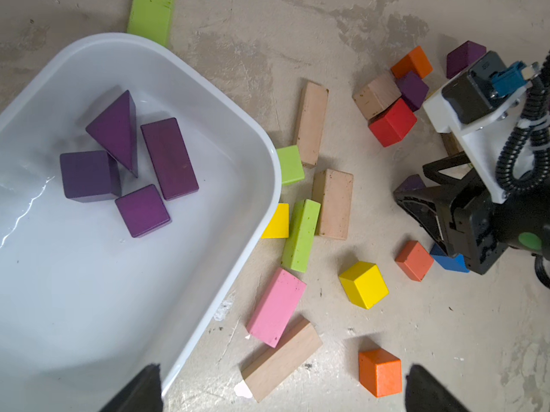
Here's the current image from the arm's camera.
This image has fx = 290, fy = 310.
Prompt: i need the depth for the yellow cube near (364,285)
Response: 26.6 centimetres

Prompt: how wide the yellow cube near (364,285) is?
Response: 3.8 centimetres

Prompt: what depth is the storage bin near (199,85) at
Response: 19.8 centimetres

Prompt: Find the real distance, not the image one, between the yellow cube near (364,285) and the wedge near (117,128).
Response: 23.5 centimetres

